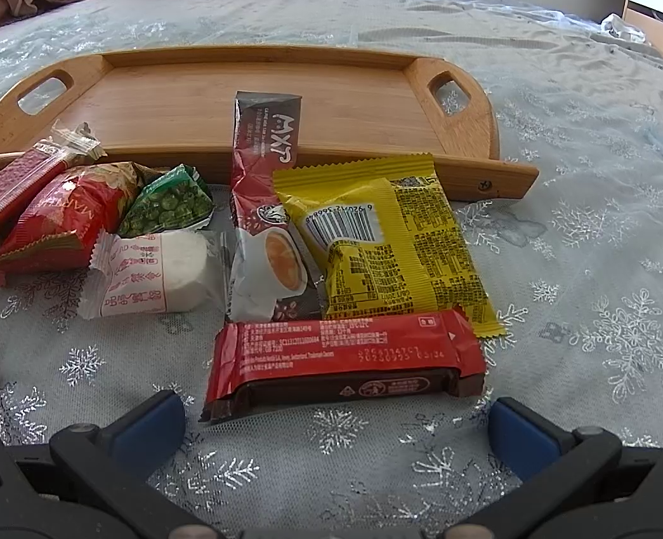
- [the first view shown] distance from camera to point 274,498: 0.12 m
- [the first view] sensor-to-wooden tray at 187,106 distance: 0.33 m
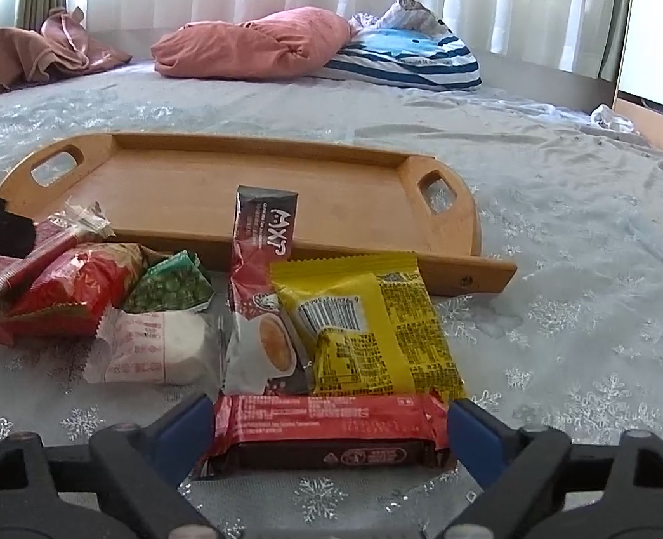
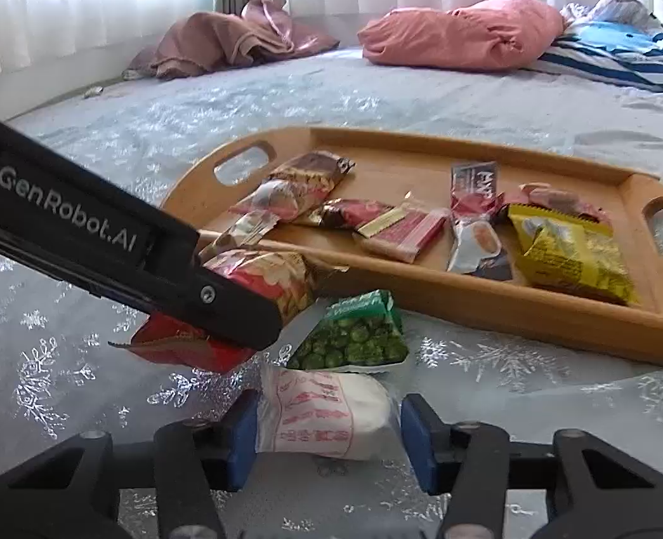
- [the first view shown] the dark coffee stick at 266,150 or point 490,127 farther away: point 490,127
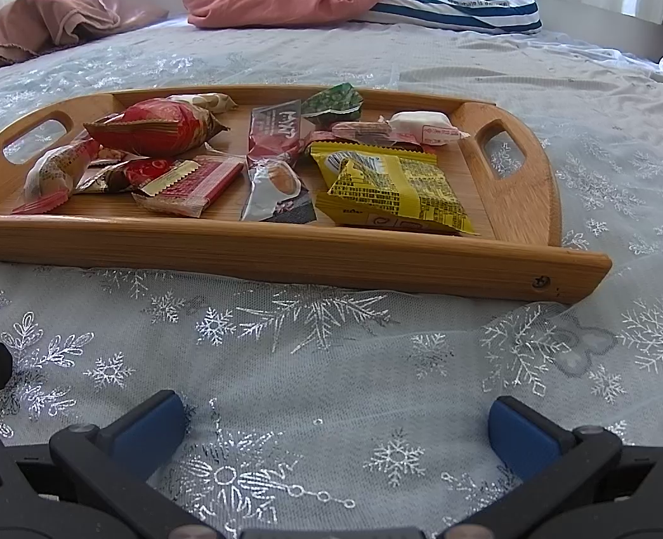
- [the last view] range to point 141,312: 0.18 m
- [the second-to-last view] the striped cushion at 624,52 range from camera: 1.00 m
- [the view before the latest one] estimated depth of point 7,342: 0.22 m
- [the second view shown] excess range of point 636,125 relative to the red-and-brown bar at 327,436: 1.13 m
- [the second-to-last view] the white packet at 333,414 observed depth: 0.13 m
